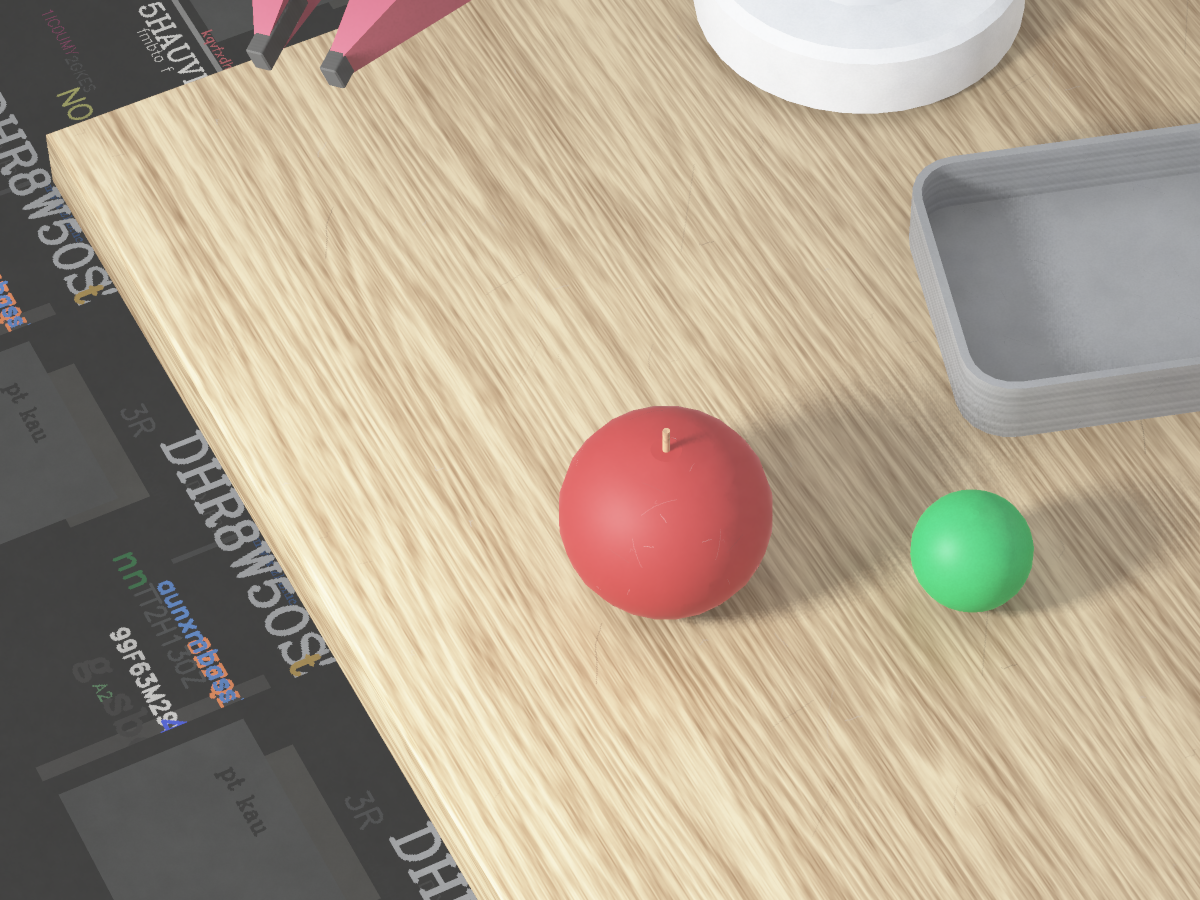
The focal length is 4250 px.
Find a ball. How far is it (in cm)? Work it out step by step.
Location: (972, 550)
Edge pixels: (924, 589), (1019, 512)
Size in the image = sqrt((1019 - 924)^2 + (589 - 512)^2) = 122 px
Physical size: about 4.2 cm
Distance = focal length * physical size / size in the image = 4250 * 4.2 / 122 = 146.3 cm
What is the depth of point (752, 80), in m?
1.64
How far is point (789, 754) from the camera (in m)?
1.45
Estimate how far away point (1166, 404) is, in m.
1.54
